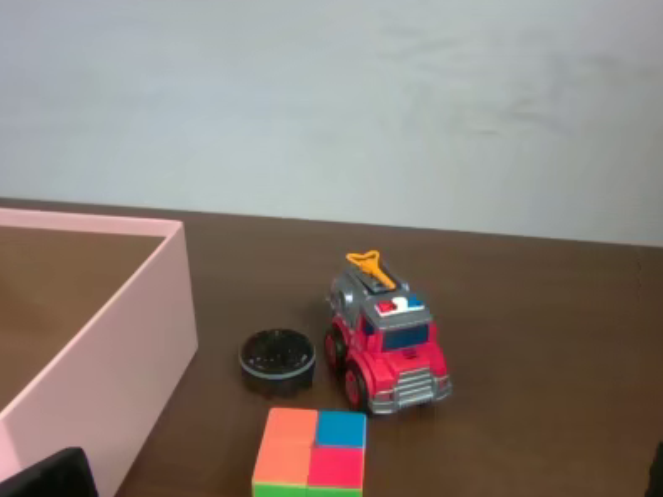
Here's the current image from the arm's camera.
### Which object has less sideways clearance from the picture's right border, the red toy truck @ (385, 336) or the black disc @ (276, 358)?
the red toy truck

### Would pulling the black disc @ (276, 358) toward the red toy truck @ (385, 336) mean dragging it to the left in the image?
no

### If the robot must leave behind whichever item appears nearer the bottom of the photo, which of the multicoloured cube @ (309, 479) or the black disc @ (276, 358) does it take?
the black disc

